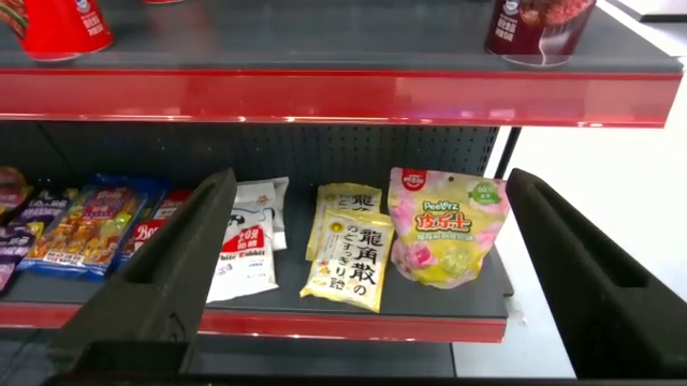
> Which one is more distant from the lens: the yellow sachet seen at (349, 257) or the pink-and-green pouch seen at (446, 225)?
In this photo, of the yellow sachet seen at (349, 257) and the pink-and-green pouch seen at (446, 225), the more distant one is the yellow sachet.
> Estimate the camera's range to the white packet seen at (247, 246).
The white packet seen at (247, 246) appears at a camera distance of 24.5 inches.
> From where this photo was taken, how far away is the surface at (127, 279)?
The range from the camera to the surface at (127, 279) is 3.1 inches.
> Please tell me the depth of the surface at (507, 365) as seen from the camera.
From the viewpoint of this photo, the surface at (507, 365) is 39.7 inches away.
